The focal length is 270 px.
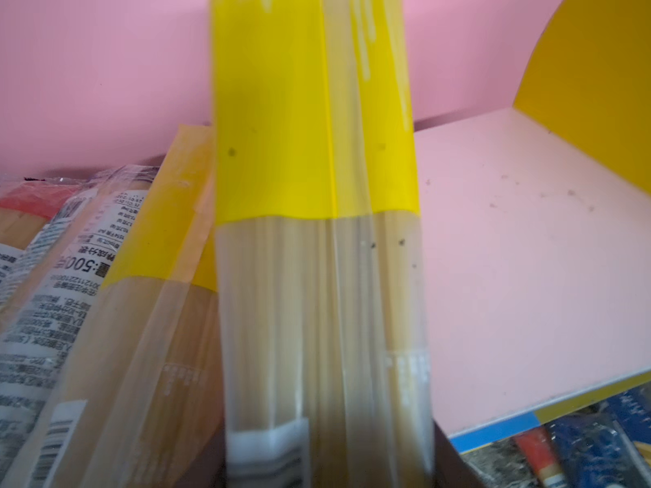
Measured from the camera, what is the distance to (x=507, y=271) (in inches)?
5.89

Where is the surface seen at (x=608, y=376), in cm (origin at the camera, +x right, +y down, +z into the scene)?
(11.8, 5.2, 11.6)

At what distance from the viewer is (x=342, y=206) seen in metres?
0.064

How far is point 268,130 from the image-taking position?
0.064 metres

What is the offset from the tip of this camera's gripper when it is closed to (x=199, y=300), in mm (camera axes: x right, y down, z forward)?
(-56, -24, 30)

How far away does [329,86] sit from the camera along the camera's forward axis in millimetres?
67

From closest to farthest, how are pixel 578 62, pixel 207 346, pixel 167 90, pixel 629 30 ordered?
pixel 207 346 → pixel 629 30 → pixel 578 62 → pixel 167 90

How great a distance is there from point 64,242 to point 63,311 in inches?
1.77

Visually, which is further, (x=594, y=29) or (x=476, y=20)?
(x=476, y=20)

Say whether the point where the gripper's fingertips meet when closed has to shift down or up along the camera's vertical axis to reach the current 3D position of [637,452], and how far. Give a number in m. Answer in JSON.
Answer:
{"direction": "down", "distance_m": 0.218}

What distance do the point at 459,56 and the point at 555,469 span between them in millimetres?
510

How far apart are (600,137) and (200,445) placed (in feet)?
0.934

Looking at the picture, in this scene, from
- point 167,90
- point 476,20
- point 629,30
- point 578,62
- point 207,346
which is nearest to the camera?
point 207,346

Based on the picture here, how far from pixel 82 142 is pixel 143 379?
0.940ft

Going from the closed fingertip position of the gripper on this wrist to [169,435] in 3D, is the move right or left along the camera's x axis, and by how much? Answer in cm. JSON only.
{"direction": "left", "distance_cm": 5.3}

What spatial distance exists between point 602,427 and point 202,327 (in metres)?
0.515

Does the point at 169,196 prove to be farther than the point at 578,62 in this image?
No

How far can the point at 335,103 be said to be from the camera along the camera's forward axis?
2.62 inches

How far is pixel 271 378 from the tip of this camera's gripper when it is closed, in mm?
46

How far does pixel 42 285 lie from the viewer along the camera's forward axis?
0.142 meters

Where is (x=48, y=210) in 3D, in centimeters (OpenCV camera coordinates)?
(-19.9, -2.3, 19.6)

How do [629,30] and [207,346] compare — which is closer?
[207,346]

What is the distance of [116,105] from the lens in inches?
10.23

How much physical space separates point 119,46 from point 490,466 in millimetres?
659

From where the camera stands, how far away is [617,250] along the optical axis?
14.9 centimetres

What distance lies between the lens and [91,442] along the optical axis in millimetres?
89

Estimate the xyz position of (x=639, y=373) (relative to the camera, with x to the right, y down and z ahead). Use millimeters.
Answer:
(131, 51, 116)
